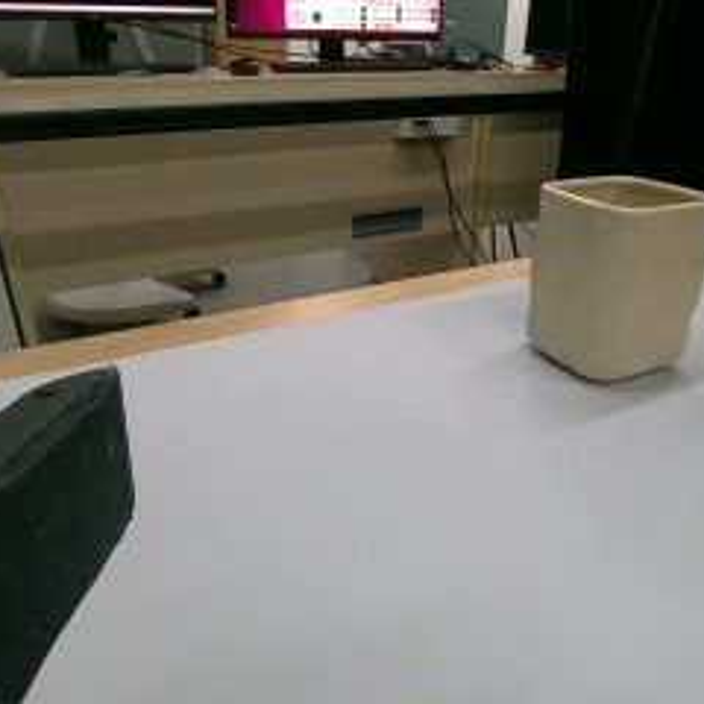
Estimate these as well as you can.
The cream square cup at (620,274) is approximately 98 mm in width.
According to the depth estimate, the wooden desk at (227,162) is 1429 mm from the camera.
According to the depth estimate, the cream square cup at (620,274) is 351 mm from the camera.
